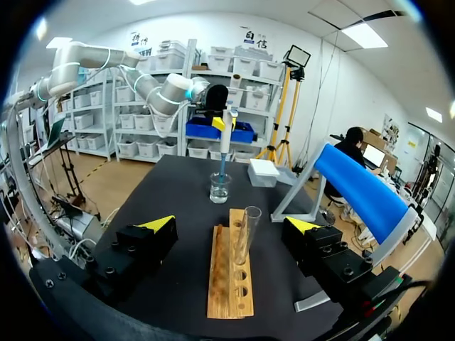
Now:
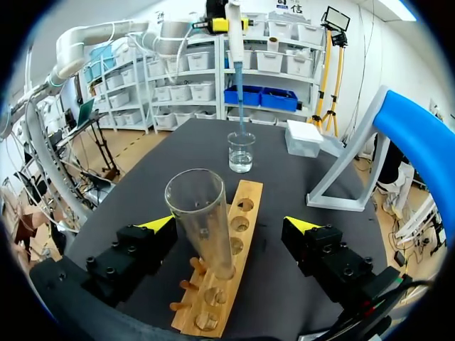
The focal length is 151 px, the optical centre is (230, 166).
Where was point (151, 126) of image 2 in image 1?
[113, 153]
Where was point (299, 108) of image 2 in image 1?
[255, 139]
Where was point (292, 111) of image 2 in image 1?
[248, 142]
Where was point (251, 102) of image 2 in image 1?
[210, 135]
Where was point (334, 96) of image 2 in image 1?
[288, 127]
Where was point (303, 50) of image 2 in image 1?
[263, 86]
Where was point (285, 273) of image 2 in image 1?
[268, 265]
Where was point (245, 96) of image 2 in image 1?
[205, 130]
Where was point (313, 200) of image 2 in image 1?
[276, 218]
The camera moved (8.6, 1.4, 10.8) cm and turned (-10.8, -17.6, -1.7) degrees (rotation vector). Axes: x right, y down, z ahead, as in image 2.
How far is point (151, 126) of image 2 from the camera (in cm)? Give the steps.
Match in image 1: (113, 153)
Lens distortion: too large to triangulate
Depth ≈ 246.3 cm
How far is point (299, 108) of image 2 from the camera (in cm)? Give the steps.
Match in image 1: (255, 139)
Lens distortion: too large to triangulate
Depth ≈ 157.5 cm
